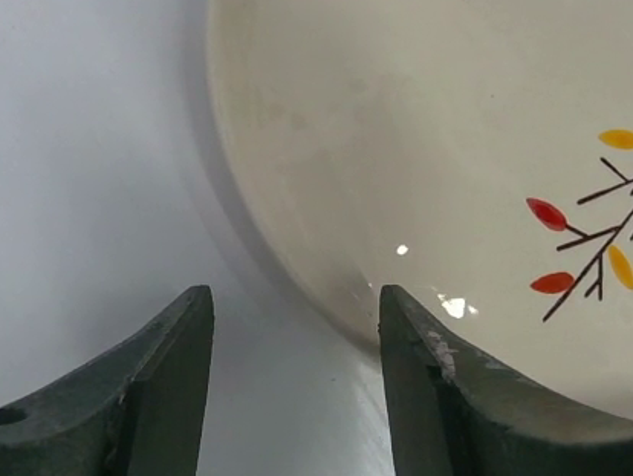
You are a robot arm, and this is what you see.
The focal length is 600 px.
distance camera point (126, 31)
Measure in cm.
15 centimeters

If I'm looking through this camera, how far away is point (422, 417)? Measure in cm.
10 centimeters

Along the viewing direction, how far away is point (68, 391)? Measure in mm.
86 millimeters

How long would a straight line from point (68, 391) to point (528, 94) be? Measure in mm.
140 millimeters

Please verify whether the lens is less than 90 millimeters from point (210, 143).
No

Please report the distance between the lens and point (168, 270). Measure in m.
0.15 meters

